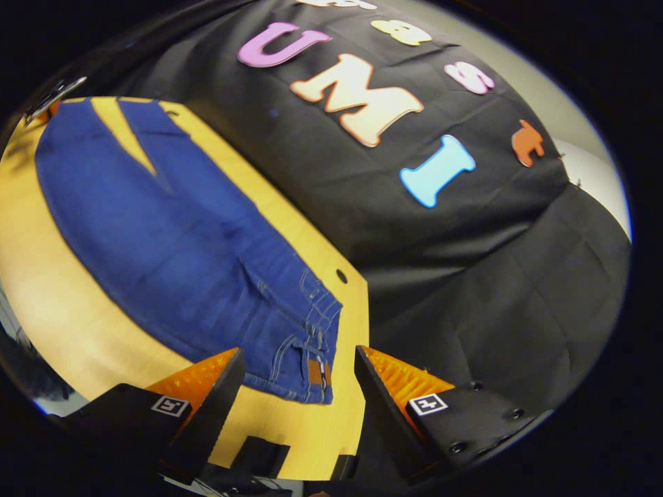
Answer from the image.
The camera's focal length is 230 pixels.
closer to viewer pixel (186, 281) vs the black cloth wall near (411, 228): pixel (186, 281)
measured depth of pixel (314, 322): 40.5 cm
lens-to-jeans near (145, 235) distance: 21.4 cm
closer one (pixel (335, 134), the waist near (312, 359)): the waist near (312, 359)
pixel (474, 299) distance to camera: 71.2 cm
